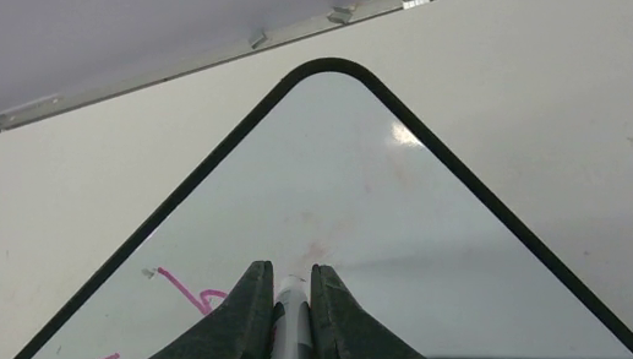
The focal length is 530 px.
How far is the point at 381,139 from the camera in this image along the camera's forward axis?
0.699 ft

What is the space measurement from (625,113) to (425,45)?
0.542 feet

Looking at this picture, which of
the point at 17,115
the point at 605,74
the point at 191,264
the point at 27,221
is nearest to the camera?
the point at 191,264

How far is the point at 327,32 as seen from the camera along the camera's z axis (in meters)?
0.532

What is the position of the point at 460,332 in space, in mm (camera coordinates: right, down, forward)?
(57, 61, 208)

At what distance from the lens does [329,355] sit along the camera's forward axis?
83 mm

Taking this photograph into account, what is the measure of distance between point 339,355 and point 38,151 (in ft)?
2.266

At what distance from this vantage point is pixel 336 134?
216 millimetres

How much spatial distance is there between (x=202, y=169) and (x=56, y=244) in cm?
42.1

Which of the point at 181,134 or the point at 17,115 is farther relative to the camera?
the point at 17,115

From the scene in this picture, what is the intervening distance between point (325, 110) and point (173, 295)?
0.333 feet

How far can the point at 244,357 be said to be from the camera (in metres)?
0.080

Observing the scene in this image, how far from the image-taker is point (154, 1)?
0.557m

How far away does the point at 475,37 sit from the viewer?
16.99 inches

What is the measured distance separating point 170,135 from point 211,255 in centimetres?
35.9

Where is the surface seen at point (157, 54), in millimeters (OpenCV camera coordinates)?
(-187, -146, 628)

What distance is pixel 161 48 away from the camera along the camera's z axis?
24.39 inches

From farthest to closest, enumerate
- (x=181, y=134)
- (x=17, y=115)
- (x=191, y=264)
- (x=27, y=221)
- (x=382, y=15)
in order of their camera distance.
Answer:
1. (x=17, y=115)
2. (x=27, y=221)
3. (x=181, y=134)
4. (x=382, y=15)
5. (x=191, y=264)

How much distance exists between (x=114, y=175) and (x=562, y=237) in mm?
445

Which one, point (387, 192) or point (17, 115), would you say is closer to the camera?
point (387, 192)

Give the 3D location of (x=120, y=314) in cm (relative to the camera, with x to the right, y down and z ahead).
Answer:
(-8.6, 5.9, 22.7)

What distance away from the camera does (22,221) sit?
615 millimetres

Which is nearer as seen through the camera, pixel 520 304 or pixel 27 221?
pixel 520 304
